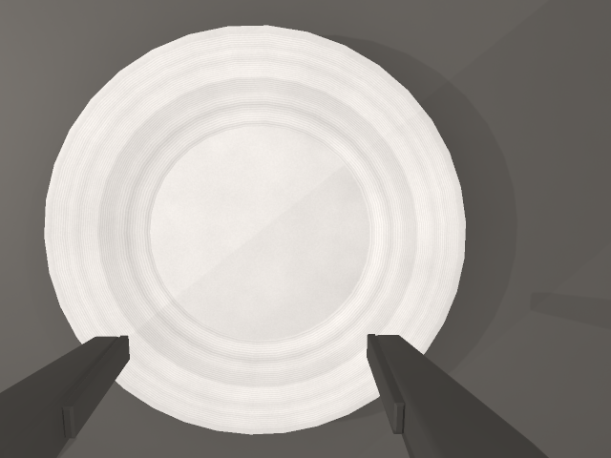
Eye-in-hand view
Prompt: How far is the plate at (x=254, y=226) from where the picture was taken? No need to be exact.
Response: 24 cm

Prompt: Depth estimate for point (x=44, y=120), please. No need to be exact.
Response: 23 cm

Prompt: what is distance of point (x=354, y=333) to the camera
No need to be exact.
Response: 25 cm

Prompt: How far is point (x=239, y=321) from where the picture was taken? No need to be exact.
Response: 25 cm

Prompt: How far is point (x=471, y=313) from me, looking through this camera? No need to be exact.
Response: 26 cm

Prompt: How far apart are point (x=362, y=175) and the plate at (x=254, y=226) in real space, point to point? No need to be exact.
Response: 6 cm

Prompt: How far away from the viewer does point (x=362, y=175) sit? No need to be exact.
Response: 23 cm

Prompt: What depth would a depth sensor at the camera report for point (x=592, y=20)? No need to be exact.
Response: 23 cm

